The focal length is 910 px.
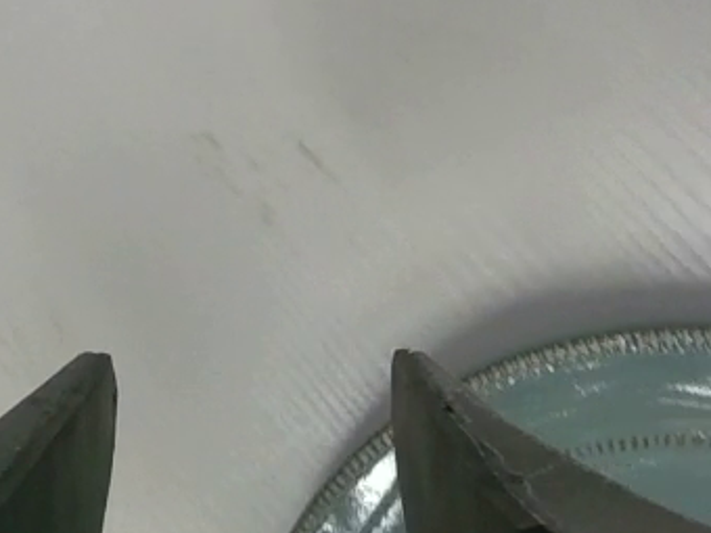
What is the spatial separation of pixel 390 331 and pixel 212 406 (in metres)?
0.056

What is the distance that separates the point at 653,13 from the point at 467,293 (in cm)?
7.7

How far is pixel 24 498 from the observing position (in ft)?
0.291

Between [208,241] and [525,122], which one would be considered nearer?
[525,122]

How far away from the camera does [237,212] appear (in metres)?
0.239

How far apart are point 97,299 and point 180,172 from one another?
0.151 ft

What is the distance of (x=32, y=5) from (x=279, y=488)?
5.94 inches

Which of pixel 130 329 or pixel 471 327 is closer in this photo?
pixel 471 327

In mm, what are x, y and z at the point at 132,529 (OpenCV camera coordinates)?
(-67, 79, 264)

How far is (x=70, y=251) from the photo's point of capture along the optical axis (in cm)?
25.3

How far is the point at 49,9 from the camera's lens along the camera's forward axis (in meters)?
0.241

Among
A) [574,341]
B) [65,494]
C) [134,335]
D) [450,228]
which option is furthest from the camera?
[134,335]

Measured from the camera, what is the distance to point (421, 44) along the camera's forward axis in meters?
0.222

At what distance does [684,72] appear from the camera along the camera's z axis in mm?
211

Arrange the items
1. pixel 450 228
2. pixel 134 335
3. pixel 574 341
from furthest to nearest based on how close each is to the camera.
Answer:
pixel 134 335 > pixel 450 228 > pixel 574 341

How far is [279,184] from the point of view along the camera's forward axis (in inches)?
9.28

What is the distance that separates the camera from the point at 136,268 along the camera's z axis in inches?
9.81

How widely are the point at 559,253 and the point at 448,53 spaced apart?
5.5cm

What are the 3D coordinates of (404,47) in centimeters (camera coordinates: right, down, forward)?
(1.1, -5.4, 22.3)

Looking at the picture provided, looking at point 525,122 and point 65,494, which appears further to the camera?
point 525,122

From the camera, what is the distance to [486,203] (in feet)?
0.739

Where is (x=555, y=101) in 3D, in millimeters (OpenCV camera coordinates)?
(46, -39, 218)

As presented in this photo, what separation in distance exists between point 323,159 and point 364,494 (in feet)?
0.279
